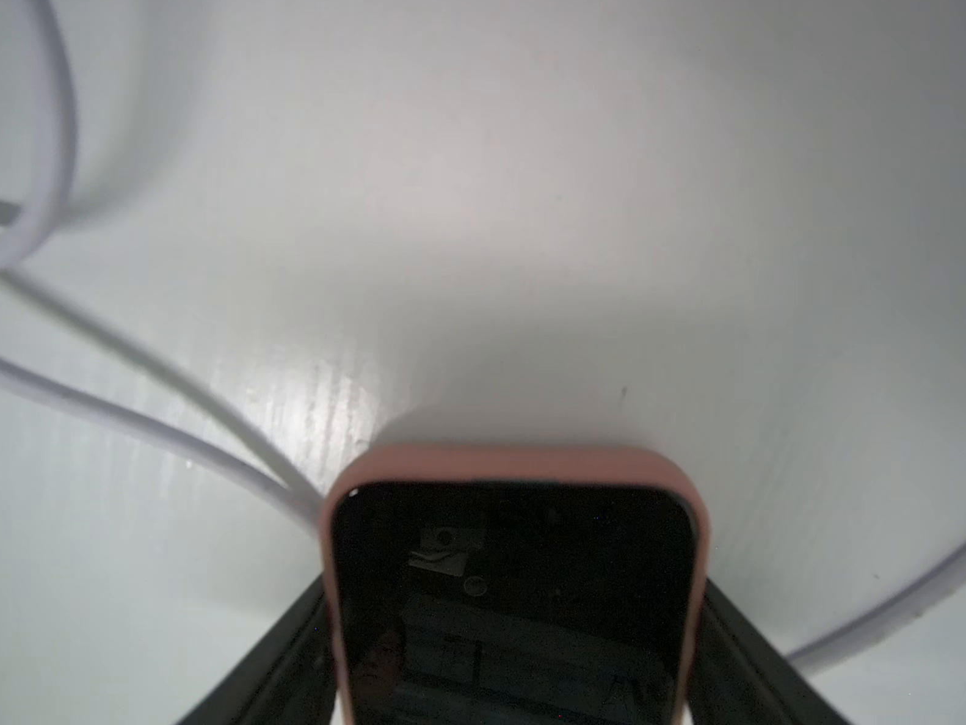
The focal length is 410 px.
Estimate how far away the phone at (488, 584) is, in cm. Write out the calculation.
Physical size ≈ 7.4 cm
Opposite edges: (324, 584), (705, 584)
Apparent size = 705 - 324 = 381 px
Depth = focal length × physical size / apparent size = 410 × 7.4 / 381 = 8.0 cm
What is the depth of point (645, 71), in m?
0.07
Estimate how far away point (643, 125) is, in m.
0.07
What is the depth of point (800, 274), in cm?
8.1
